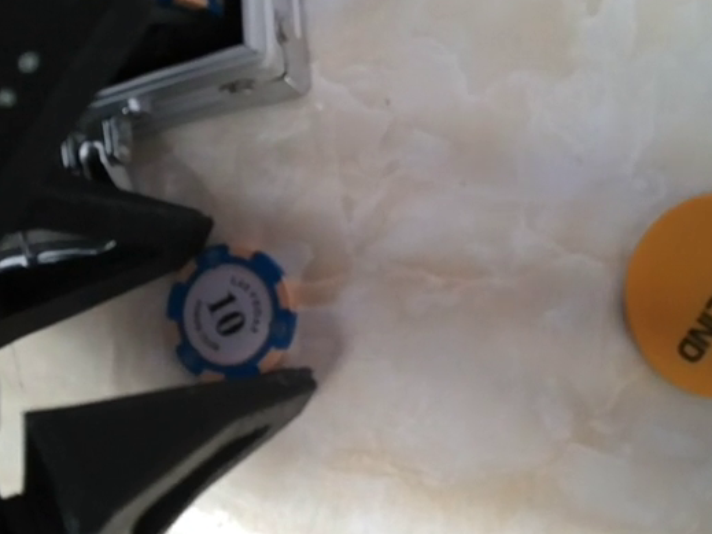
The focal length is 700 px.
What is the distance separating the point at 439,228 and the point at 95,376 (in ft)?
0.38

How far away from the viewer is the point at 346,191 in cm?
18.7

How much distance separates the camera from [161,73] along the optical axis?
0.17 meters

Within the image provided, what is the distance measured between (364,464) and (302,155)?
0.279 ft

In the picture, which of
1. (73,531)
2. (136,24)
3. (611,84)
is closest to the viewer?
(136,24)

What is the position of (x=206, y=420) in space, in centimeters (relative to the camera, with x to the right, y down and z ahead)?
(-2.9, 3.0, 13.2)

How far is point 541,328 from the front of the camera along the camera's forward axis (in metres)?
0.17

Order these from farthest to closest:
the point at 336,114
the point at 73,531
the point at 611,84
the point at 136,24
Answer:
the point at 336,114
the point at 611,84
the point at 73,531
the point at 136,24

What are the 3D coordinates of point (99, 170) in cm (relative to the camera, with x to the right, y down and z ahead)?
(-7.0, -2.6, 18.4)

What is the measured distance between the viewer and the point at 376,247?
18.3cm

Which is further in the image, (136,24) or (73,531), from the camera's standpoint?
(73,531)

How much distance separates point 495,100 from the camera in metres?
0.18

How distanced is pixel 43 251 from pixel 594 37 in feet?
0.56

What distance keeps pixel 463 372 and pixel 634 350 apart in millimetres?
42

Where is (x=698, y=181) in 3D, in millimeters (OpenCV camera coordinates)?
(83, -21, 158)

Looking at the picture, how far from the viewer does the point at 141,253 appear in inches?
7.37

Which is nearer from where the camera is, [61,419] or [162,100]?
[61,419]

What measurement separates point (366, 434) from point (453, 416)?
2.3cm

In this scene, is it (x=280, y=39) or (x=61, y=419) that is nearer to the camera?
(x=61, y=419)

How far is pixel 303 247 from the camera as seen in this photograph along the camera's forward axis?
0.19 m

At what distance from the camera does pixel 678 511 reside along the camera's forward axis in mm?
152

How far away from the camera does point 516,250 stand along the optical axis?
0.561 ft

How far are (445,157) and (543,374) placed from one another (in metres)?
0.06
